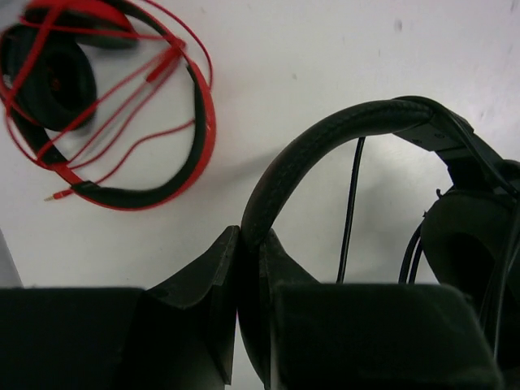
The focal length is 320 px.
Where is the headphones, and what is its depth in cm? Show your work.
Pixel: (47, 85)
Endpoints: (5, 105), (213, 105)
Span in pixels = 213 − 5 = 208 px
True span ≈ 17.1 cm
Depth = focal length × true span / span in pixels = 320 × 17.1 / 208 = 26.3 cm
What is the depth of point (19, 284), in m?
0.37
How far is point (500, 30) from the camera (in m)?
0.26
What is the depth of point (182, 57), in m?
0.30
